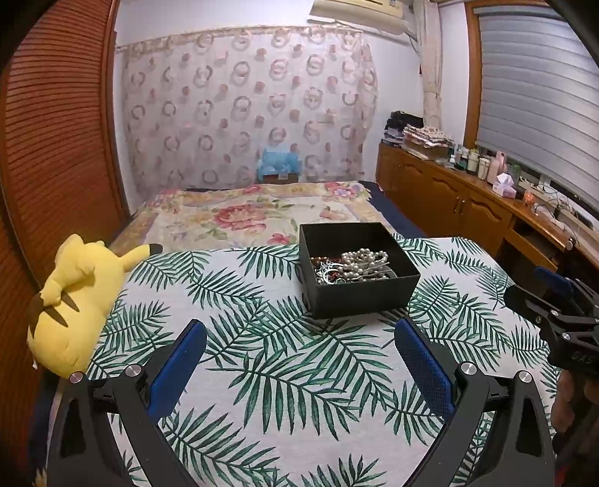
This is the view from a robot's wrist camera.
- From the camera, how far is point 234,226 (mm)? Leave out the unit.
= 1036
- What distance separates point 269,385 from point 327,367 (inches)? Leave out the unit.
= 2.4
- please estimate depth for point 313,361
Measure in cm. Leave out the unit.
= 21.9
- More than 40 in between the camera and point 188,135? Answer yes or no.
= Yes
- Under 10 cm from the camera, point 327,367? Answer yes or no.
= No
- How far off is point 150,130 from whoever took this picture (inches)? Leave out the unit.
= 62.9
